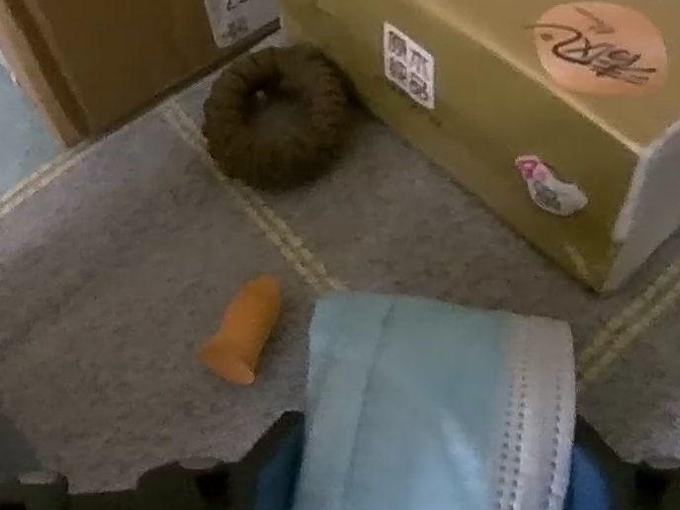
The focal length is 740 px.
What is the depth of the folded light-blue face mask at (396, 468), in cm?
13.0
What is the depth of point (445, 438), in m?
0.12
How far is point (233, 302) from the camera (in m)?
0.18
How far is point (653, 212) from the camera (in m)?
0.16
